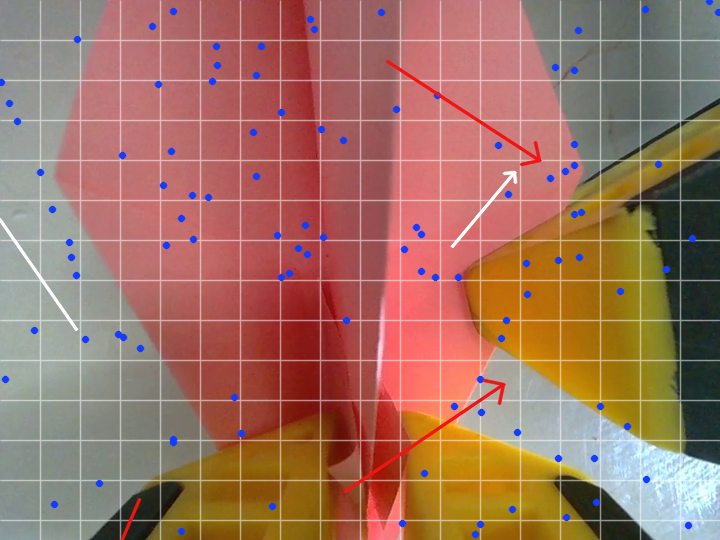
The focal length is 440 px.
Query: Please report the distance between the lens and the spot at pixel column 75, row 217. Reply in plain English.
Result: Its depth is about 8.2 cm.
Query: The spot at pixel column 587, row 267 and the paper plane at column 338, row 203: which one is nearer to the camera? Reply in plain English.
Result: I'd say the spot at pixel column 587, row 267.
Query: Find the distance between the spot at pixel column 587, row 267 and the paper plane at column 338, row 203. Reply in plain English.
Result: They're about 5.1 cm apart.
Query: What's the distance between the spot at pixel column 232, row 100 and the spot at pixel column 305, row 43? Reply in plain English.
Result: ~1.8 cm
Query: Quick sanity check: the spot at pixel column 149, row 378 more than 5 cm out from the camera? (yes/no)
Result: yes
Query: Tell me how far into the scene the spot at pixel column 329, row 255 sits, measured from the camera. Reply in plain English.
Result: About 9.5 cm from the camera.
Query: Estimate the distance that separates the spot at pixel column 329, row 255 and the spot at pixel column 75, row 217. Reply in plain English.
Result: Around 4.9 cm, point to point.
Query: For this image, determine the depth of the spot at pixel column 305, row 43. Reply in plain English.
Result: I'd say 8.6 cm.
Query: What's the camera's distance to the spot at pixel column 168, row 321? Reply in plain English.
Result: Close to 8.9 cm.
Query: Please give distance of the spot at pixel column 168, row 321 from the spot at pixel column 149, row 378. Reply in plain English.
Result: I'd say 1.4 cm.
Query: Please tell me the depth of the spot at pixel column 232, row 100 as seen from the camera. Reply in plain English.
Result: Approximately 8.4 cm.
